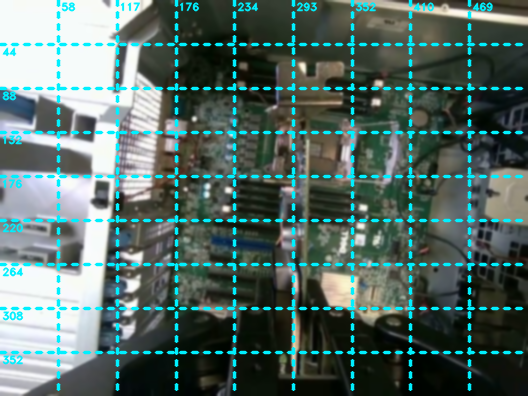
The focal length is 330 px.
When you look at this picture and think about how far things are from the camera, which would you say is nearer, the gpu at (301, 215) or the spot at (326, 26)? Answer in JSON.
{"estimate": "gpu at (301, 215)"}

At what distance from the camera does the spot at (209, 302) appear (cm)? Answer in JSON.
{"estimate_cm": 37.0}

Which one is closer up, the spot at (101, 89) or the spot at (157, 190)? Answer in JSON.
{"estimate": "spot at (157, 190)"}

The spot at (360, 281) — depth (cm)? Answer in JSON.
{"estimate_cm": 37.1}

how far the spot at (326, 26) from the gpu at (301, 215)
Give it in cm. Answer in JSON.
{"estimate_cm": 19.9}

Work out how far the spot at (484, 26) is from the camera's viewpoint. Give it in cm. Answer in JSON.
{"estimate_cm": 23.1}

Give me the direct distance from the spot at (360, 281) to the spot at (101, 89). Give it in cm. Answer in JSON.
{"estimate_cm": 38.4}

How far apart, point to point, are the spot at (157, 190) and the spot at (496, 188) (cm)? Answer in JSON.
{"estimate_cm": 32.1}

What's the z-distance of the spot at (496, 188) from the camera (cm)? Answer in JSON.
{"estimate_cm": 28.0}

